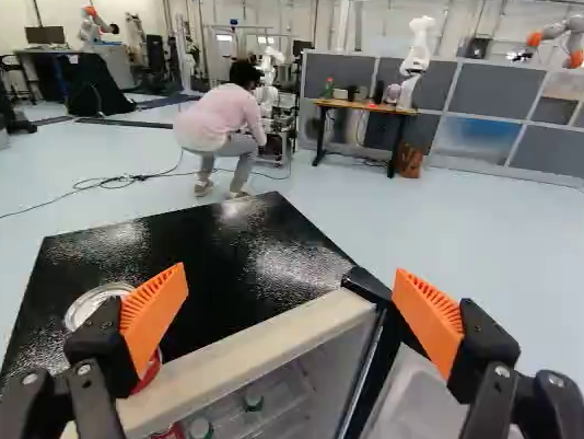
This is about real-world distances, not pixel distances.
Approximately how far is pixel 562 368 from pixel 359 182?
207.3 cm

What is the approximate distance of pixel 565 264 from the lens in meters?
1.798

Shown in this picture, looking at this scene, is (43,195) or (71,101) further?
(71,101)

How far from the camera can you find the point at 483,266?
1747mm

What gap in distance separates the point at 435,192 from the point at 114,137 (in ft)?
13.800

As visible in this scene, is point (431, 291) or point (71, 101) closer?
point (431, 291)

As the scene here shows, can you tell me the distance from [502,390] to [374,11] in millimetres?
8597

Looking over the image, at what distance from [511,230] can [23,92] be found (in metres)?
8.581

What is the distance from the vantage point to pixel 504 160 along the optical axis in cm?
316.0

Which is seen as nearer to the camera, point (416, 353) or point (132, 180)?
point (416, 353)

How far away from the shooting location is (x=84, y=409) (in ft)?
0.295

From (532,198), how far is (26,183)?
16.331ft

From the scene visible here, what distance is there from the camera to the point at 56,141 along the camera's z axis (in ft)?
11.127

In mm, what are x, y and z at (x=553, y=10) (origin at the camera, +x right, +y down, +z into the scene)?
(5990, -4779, 5614)

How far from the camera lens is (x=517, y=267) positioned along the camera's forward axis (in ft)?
5.719

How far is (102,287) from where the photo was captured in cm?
40.3

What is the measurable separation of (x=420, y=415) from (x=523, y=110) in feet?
12.485

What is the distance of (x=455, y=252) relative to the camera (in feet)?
6.096

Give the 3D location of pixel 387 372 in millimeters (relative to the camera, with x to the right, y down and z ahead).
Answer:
(146, 233, 399)

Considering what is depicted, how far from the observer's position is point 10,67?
4.887 meters

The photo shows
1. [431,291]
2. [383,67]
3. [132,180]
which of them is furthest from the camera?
[383,67]

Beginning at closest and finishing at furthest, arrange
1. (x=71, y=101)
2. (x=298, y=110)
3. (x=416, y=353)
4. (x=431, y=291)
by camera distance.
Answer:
(x=431, y=291)
(x=416, y=353)
(x=298, y=110)
(x=71, y=101)

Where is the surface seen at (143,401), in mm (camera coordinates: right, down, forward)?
(-147, 181, 261)
